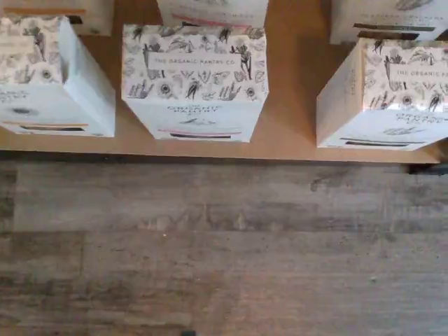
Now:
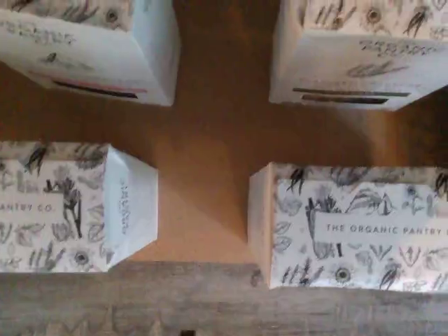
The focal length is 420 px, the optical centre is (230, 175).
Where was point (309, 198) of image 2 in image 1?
[386, 55]
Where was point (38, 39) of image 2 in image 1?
out of view
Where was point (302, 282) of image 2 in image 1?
[382, 105]
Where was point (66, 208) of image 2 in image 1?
[242, 62]
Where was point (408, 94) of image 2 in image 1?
[434, 28]
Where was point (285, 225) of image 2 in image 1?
[372, 71]
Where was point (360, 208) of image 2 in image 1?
[417, 61]
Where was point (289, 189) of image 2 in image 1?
[374, 50]
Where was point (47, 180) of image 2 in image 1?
[232, 46]
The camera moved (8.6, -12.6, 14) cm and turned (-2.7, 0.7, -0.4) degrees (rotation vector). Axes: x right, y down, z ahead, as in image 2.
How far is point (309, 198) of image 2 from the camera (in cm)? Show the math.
Match in image 1: (386, 55)
Lens distortion: small
With the camera's turn undone = (386, 55) rotated by (2.7, -0.7, 0.4) degrees = (383, 35)
Disparity in y = 35 − 198 = -163 px
Pixels from centre = 35 − 175 = -140 px
Depth = (focal length × move down − pixels from centre × move ahead) / disparity = (420 × (-12.6) − (-140) × 14) / (-163) = (-5292 − (-1960)) / (-163) = -3332 / (-163) = 20.4 cm
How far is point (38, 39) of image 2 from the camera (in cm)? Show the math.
Match in image 1: out of view, so can't triangulate
Estimated depth ≈ 24.8 cm
